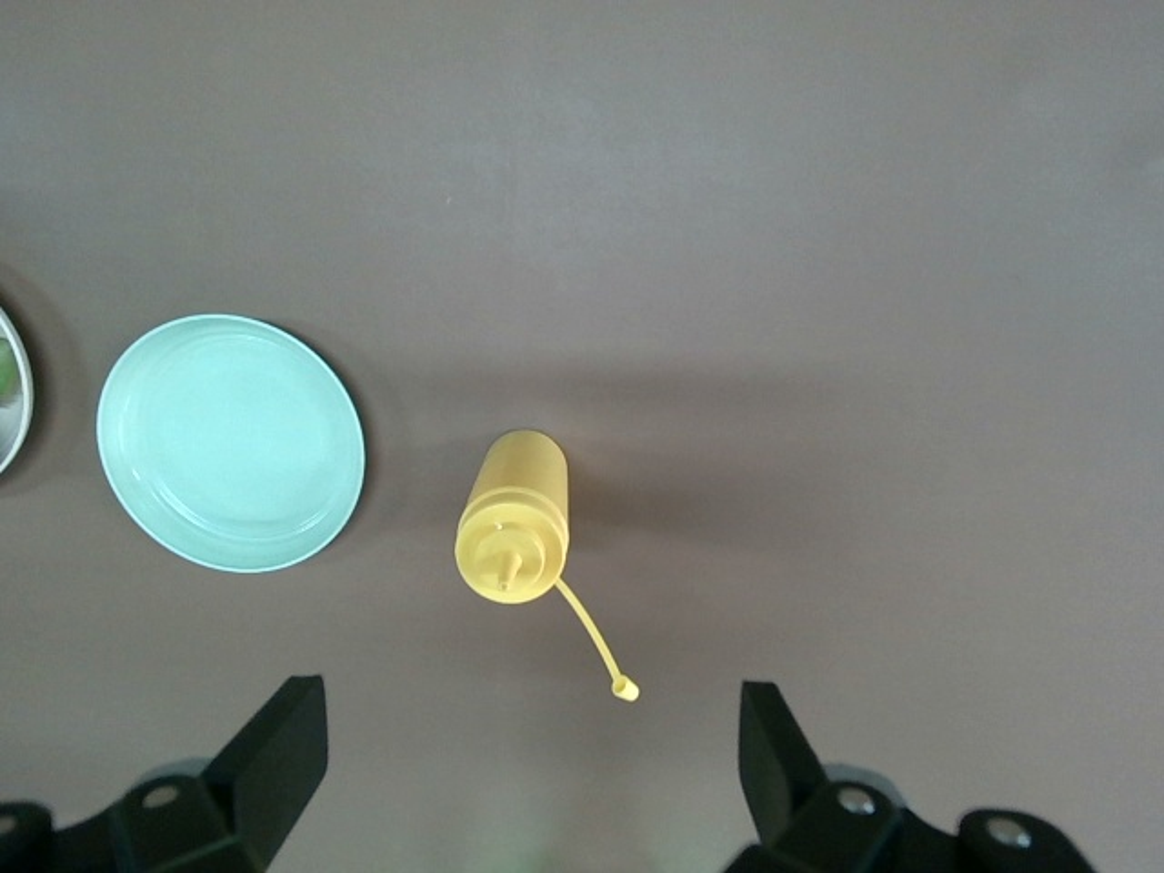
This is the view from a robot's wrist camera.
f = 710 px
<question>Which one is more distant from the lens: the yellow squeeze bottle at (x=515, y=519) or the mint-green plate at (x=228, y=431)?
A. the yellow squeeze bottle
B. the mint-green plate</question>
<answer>B.</answer>
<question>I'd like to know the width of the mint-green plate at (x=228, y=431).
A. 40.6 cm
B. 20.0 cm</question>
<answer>B.</answer>
